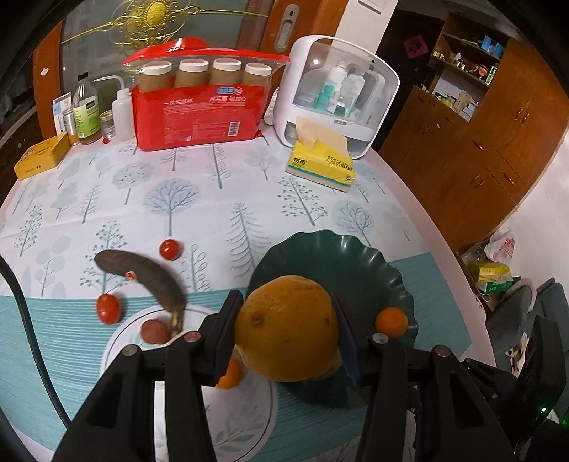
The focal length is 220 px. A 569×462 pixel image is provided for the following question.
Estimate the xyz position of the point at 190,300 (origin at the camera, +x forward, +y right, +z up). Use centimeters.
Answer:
(23.6, -11.0, -7.1)

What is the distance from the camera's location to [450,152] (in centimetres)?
128.1

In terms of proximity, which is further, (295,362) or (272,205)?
(272,205)

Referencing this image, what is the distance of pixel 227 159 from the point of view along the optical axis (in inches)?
16.33

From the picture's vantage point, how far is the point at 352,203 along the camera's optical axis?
42.7 cm

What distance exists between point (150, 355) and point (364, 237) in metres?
0.372

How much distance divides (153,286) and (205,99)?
1.128ft

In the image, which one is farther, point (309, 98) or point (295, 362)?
point (309, 98)

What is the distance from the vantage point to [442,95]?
1.301 metres

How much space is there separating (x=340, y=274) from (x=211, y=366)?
0.263m

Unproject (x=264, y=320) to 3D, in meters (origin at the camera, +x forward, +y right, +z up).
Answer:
(0.087, -0.008, -0.033)

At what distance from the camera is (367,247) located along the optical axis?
0.325 m

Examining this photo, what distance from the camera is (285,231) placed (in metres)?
0.337

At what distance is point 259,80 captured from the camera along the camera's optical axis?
350 millimetres

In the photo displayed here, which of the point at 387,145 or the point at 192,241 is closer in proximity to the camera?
the point at 192,241

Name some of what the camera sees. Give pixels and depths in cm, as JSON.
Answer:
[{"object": "green plate", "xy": [327, 255], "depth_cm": 31.3}, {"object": "tissue box", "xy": [321, 161], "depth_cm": 39.9}, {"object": "white dispenser", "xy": [338, 92], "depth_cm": 43.8}]

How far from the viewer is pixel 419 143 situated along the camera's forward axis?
1558 millimetres

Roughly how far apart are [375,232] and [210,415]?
0.392m
